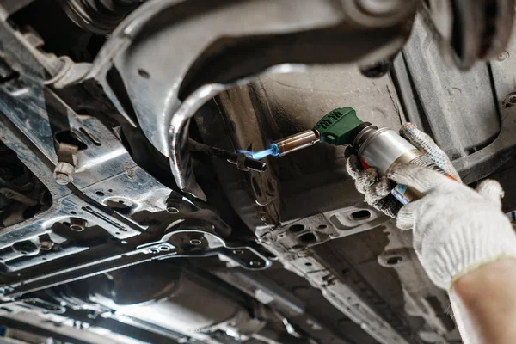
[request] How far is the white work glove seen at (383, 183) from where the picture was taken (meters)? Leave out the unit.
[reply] 1.21
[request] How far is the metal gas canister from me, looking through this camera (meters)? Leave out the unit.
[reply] 1.22
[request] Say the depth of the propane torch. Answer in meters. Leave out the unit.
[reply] 1.26
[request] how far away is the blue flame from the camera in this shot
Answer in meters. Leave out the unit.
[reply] 1.34
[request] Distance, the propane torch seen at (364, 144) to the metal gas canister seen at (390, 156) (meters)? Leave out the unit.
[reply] 0.06
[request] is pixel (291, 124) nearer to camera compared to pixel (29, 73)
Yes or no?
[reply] No.
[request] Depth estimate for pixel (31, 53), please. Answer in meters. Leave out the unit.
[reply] 1.11
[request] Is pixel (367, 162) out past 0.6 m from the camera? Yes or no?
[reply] Yes.
